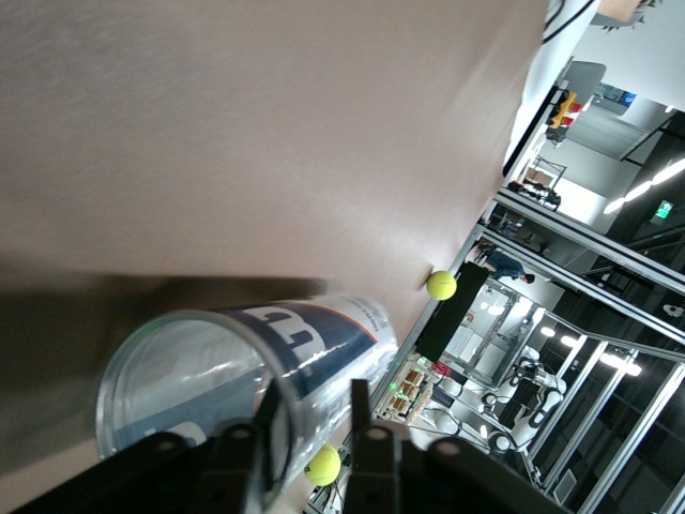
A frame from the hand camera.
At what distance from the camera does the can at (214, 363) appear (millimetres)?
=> 192
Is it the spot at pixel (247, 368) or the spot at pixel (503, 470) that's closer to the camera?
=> spot at pixel (503, 470)
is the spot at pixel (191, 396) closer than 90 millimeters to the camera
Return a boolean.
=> False
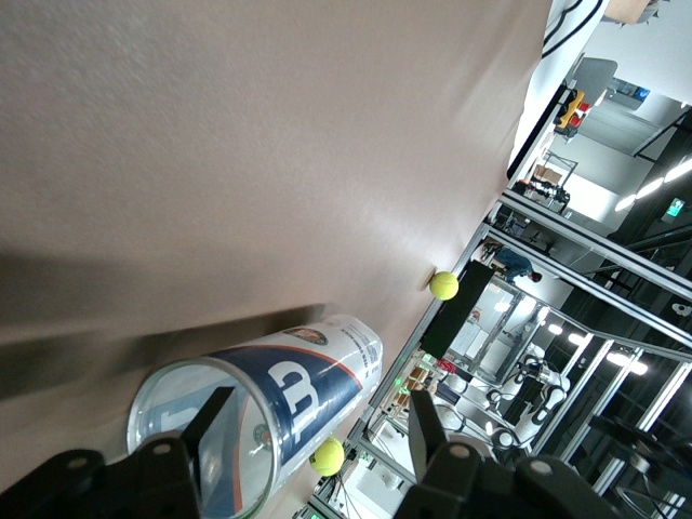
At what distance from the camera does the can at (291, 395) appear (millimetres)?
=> 195
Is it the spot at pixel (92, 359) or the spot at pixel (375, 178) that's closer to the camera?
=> spot at pixel (92, 359)
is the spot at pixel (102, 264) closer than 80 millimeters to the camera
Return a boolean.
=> False
